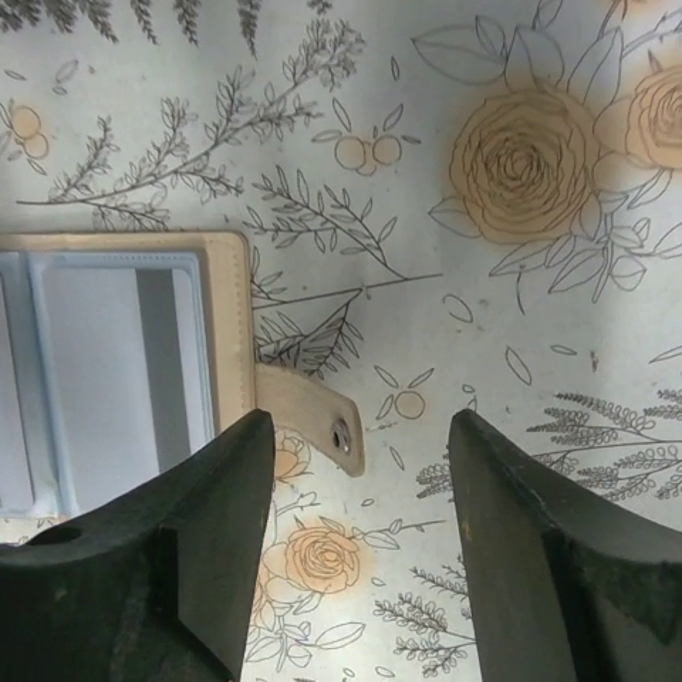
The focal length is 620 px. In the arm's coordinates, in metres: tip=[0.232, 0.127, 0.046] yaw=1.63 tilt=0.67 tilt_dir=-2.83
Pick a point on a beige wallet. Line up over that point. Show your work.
Beige wallet: pixel (310, 411)
Where the gripper would land: (389, 375)
Offset right in the image ≈ -0.025 m
Offset up in the image ≈ -0.013 m
Image right, in the arm's axes = (cos(yaw), sin(yaw)) = (cos(1.63), sin(1.63)) = (-0.059, 0.998)
Image up, in the arm's axes = (-sin(yaw), cos(yaw)) = (-0.998, -0.059)
Move = offset right × image right + offset up × image up = -0.025 × (-0.059, 0.998) + (-0.013) × (-0.998, -0.059) = (0.014, -0.024) m
Goal = tip + move = (0.232, 0.127) + (0.014, -0.024) = (0.246, 0.103) m
Distance to move = √(0.014² + (-0.024)²) = 0.028 m
Already lined up (within 0.02 m)? 0.028 ≥ 0.02, so no
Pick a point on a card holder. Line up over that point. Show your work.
Card holder: pixel (46, 351)
Where the gripper would land: (389, 375)
Offset right in the image ≈ -0.119 m
Offset up in the image ≈ 0.003 m
Image right, in the arm's axes = (cos(yaw), sin(yaw)) = (cos(1.63), sin(1.63)) = (-0.059, 0.998)
Image up, in the arm's axes = (-sin(yaw), cos(yaw)) = (-0.998, -0.059)
Move = offset right × image right + offset up × image up = -0.119 × (-0.059, 0.998) + 0.003 × (-0.998, -0.059) = (0.004, -0.119) m
Goal = tip + move = (0.232, 0.127) + (0.004, -0.119) = (0.236, 0.008) m
Distance to move = √(0.004² + (-0.119)²) = 0.119 m
Already lined up (within 0.02 m)? 0.119 ≥ 0.02, so no
